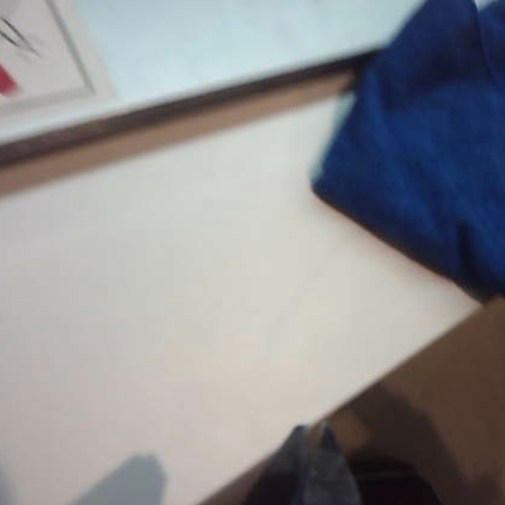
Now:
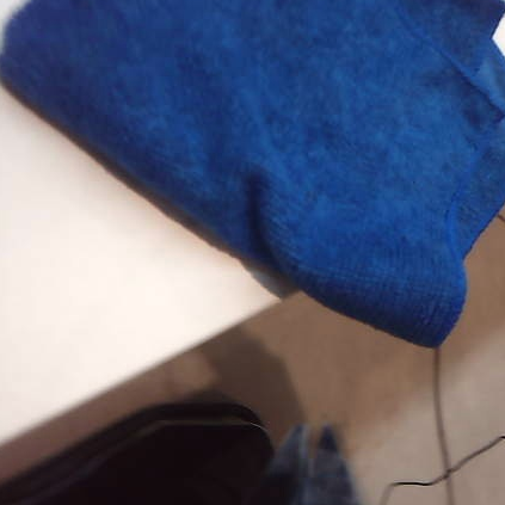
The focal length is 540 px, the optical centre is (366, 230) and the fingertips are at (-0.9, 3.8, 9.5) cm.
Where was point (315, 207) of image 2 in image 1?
[498, 239]
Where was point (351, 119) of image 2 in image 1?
out of view
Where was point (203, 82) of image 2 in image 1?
[423, 175]
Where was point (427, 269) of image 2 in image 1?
out of view
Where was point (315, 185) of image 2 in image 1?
[494, 227]
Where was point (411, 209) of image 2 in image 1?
out of view
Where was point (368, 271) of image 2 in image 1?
out of view
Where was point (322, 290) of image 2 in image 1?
out of view
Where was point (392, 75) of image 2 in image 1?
out of view
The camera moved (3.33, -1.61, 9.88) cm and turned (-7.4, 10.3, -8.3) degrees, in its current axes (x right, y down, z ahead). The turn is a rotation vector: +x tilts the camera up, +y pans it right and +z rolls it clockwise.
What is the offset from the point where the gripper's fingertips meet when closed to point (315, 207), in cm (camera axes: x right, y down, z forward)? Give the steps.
Same point in image 1: (498, 239)
Lens distortion: small
Without the rotation = (498, 239) rotated by (7.4, -10.3, 8.3) degrees = (401, 181)
Parallax in x = 401 - 315 = 86 px
Pixels from centre = 401 - 366 = 35 px
Depth = (focal length · move right - pixels from centre · move ahead) / parallax = (540 · 3.33 - 35 · 9.88) / 86 = (1798.2 - 345.8) / 86 = 1452.4 / 86 = 16.9 cm
Right of the camera = (x - centre x) · depth / focal length = (315 - 366) · 16.9 / 540 = -1.6 cm
Down from the camera = (y - centre y) · depth / focal length = (207 - 230) · 16.9 / 540 = -0.7 cm
From the fingertips = (right, down, depth) - fingertips = (-1.6, -0.7, 16.9) - (-0.9, 3.8, 9.5) = (-0.7, -4.5, 7.4) cm
If I closed now, would that point be between the fingertips? no
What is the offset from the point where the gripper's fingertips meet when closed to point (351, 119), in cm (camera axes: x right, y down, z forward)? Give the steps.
Same point in image 1: out of view, so can't triangulate
Estimated depth ≈ 19.0 cm
Right of the camera = (x - centre x) · depth / focal length = (351 - 366) · 19.0 / 540 = -0.5 cm
Down from the camera = (y - centre y) · depth / focal length = (119 - 230) · 19.0 / 540 = -3.9 cm
From the fingertips = (right, down, depth) - fingertips = (-0.5, -3.9, 19.0) - (-0.9, 3.8, 9.5) = (0.4, -7.7, 9.5) cm
If I closed now, would that point be between the fingertips? no
